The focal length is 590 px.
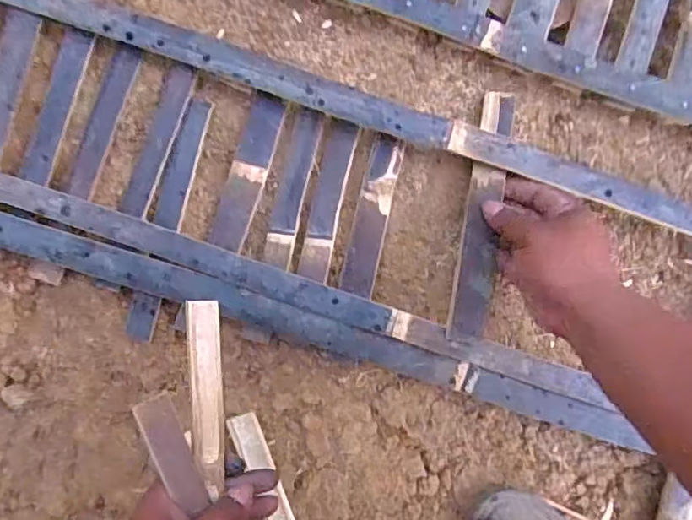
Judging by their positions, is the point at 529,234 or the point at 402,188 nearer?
the point at 529,234

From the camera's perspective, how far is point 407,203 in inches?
20.53

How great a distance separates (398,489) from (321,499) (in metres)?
0.07

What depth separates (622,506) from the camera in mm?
522

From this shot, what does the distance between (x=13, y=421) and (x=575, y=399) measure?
48.1 cm

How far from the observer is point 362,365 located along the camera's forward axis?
51.7 centimetres

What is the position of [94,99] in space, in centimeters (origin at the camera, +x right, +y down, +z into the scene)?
(-21.8, -13.9, 50.7)

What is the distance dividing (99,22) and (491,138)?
1.092 feet

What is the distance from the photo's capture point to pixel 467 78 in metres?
0.52

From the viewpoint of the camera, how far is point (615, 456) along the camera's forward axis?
20.63 inches

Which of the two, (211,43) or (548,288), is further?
(211,43)

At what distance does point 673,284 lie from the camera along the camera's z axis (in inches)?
20.83

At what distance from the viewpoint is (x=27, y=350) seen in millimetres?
509

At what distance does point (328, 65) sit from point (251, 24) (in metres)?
0.08

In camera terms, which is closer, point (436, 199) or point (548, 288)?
point (548, 288)

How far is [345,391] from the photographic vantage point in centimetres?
52.1

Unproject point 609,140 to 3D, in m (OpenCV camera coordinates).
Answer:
(0.238, -0.108, 0.529)

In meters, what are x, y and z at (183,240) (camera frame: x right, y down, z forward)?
(-0.131, -0.016, 0.474)

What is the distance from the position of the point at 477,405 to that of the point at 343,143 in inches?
10.22

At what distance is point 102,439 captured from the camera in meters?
0.52

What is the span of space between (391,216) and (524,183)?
0.382ft
